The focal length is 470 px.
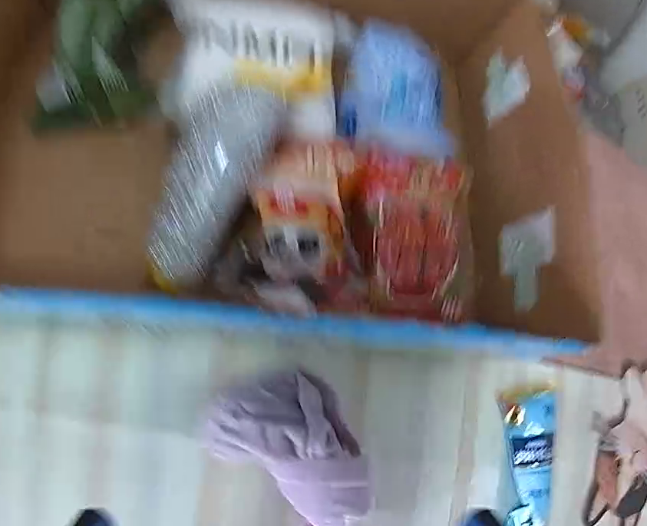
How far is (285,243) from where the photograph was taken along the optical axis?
0.226 meters

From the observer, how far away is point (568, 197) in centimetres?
21.2

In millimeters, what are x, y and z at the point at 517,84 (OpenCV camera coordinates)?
(117, -115, 257)

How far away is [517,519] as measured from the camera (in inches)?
10.17

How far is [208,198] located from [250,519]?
16.7 centimetres

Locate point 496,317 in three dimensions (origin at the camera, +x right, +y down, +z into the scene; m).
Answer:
(0.096, 0.026, 0.249)

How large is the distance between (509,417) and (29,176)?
0.330 metres

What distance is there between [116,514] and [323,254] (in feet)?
0.560

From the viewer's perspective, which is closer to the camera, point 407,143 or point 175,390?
point 175,390

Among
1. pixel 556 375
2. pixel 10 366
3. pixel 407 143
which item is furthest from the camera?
pixel 556 375

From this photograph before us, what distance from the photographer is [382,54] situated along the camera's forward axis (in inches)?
10.86

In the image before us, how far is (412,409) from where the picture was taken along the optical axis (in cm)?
26.4

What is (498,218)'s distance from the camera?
262 mm

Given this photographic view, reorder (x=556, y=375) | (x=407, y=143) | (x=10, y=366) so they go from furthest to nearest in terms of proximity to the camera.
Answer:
(x=556, y=375) > (x=407, y=143) > (x=10, y=366)

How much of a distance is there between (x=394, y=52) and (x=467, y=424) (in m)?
0.237

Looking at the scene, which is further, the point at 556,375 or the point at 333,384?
the point at 556,375

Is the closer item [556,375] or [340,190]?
[340,190]

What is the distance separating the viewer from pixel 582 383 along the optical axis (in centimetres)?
31.4

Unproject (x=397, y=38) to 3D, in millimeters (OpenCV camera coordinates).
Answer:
(50, -149, 283)

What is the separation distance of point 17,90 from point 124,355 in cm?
19.0

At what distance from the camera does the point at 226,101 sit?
22.2cm

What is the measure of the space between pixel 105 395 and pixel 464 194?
0.808 ft

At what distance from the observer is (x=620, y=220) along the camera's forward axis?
1.246 ft
